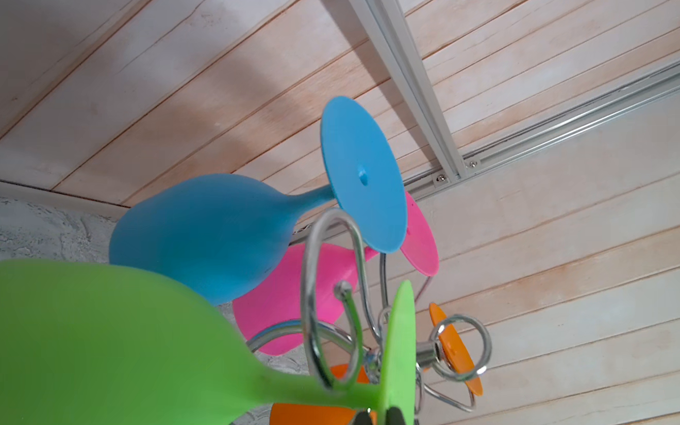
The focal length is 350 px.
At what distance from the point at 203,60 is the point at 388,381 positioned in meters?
0.315

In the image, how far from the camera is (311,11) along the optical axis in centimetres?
30.7

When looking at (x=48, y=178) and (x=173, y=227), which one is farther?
(x=48, y=178)

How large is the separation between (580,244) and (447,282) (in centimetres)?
23.4

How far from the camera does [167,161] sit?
43.2 centimetres

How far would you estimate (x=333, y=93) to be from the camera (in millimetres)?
408

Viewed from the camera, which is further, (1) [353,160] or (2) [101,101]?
(2) [101,101]

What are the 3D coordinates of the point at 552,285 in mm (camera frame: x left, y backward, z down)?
(-365, -549, 118)

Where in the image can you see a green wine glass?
(53,377)

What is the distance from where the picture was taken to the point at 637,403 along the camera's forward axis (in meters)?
0.472

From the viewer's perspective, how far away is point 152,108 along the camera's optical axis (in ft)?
1.168

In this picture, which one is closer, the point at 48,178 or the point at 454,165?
the point at 48,178

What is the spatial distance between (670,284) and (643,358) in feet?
0.375

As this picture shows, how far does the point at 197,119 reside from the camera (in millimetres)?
385

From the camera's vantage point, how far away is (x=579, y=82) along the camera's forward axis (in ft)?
1.610

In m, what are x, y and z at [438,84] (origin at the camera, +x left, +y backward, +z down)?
(-0.127, -0.435, -0.150)

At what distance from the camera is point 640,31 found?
42.0cm

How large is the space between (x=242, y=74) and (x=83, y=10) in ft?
0.389
